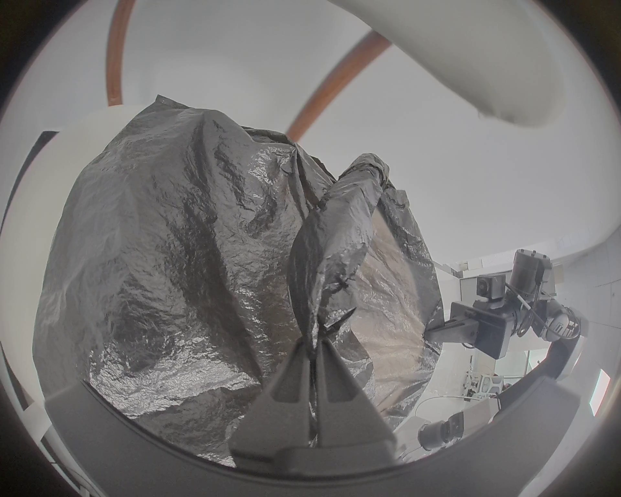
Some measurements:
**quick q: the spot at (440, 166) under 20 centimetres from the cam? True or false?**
False

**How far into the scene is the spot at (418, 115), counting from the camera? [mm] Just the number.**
265

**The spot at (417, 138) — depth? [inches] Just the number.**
12.6

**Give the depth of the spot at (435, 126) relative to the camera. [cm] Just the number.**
27.5

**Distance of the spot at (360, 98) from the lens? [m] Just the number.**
0.261

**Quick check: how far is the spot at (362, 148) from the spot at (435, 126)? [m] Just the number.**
0.188

